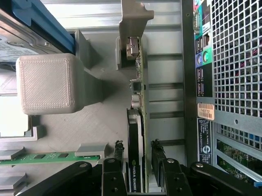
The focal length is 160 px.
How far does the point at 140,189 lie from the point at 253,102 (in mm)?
115

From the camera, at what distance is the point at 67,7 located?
214 millimetres

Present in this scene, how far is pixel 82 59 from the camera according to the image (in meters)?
0.181

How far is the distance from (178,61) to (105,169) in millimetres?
177

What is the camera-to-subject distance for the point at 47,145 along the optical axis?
21.4 cm

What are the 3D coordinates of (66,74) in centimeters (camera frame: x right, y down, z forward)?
(-3.0, -1.2, 7.4)

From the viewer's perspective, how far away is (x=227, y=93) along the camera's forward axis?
0.480ft

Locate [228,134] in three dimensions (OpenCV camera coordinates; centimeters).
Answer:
(10.8, 3.8, 17.7)

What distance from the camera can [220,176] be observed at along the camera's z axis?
3.38 inches

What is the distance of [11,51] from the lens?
13.9 centimetres

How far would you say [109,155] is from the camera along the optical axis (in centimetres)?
21.8

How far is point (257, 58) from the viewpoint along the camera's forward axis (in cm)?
10.9

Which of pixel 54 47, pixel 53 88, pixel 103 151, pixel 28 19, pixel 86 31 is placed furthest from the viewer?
pixel 86 31

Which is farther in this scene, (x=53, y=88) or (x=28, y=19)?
(x=28, y=19)

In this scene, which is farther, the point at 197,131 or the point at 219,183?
the point at 197,131

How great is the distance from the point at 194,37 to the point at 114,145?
17.4 cm

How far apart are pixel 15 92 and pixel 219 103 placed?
9.36 inches
